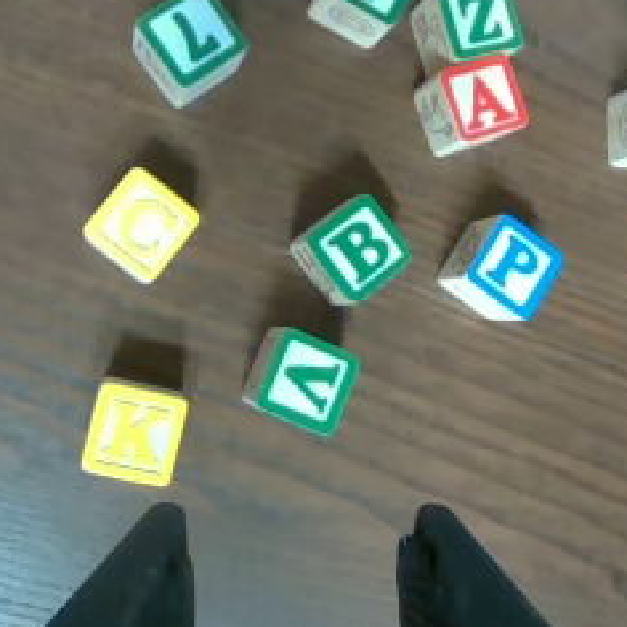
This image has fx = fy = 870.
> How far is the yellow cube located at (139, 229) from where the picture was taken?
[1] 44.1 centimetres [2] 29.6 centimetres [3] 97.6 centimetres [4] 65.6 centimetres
2
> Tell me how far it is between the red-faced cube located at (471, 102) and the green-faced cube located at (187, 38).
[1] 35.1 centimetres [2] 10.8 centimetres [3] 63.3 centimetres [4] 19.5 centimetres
2
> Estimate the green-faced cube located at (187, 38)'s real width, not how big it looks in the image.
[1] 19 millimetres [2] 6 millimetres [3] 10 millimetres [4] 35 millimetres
4
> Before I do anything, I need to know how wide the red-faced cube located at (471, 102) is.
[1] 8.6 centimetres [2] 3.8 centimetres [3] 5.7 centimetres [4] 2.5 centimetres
2
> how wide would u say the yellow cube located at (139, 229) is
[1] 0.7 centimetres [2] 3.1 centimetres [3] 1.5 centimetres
2
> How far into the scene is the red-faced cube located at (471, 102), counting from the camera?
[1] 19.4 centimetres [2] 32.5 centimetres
2
